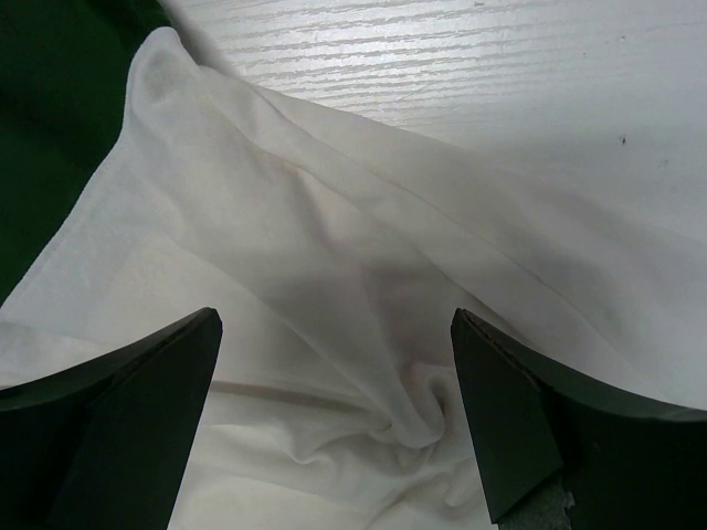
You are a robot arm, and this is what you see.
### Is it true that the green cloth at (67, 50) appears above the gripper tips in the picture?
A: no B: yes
B

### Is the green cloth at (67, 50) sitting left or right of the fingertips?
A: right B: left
B

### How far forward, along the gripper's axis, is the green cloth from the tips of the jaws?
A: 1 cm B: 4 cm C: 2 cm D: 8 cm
D

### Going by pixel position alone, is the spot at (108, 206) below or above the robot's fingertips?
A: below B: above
B

